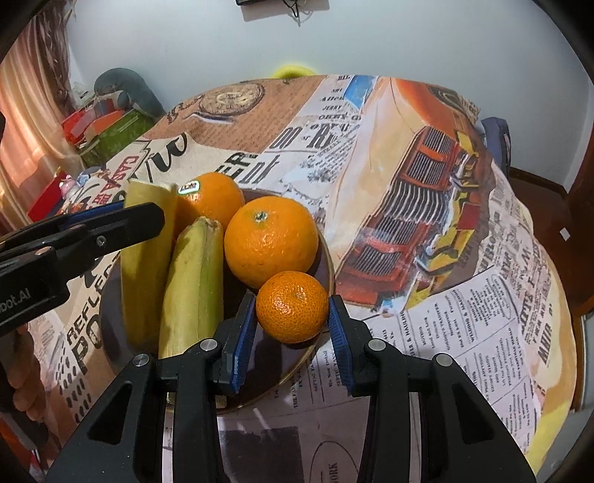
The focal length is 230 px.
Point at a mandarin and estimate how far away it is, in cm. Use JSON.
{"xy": [271, 235], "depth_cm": 13.2}
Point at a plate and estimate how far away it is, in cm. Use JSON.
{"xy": [275, 361], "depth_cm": 11.8}
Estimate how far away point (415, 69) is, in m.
0.732
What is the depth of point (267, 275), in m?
0.134
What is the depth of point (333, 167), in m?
0.230
